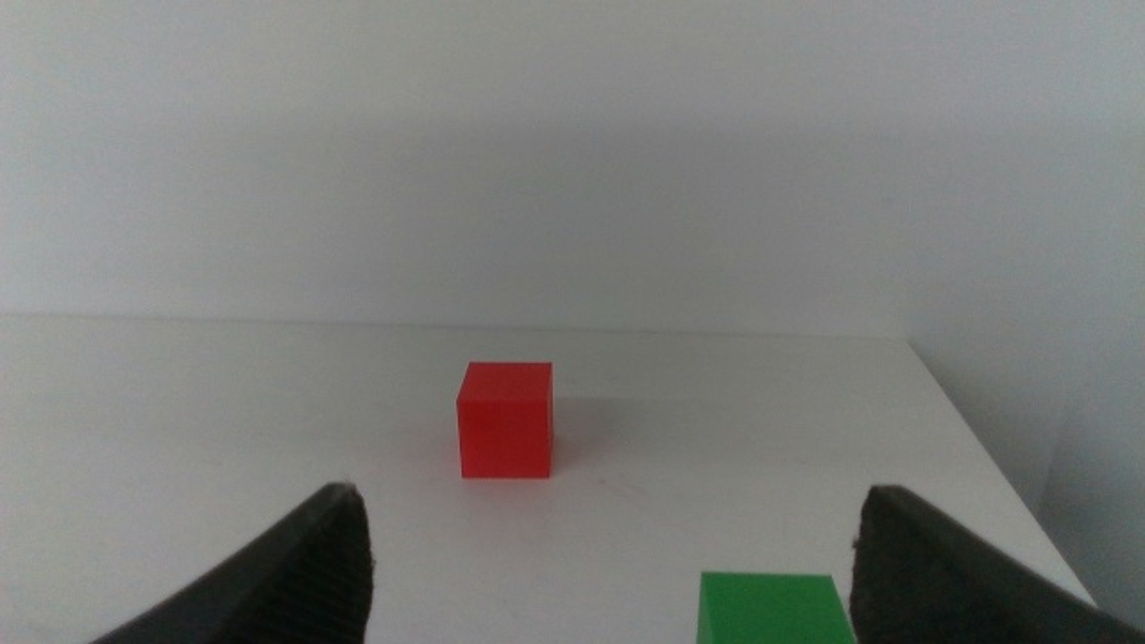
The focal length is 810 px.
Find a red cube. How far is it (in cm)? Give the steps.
Pixel: (505, 421)
Edge pixels: (504, 362), (504, 478)
Size in the image = 478 - 362 = 116 px
True size ≈ 6.8 cm
Distance from the camera = focal length × true size / size in the image = 810 × 6.8 / 116 = 47.5 cm
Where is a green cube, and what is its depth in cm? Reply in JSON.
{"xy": [770, 607], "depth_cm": 28.1}
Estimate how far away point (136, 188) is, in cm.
63.5
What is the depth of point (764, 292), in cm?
62.9
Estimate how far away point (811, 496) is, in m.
0.440
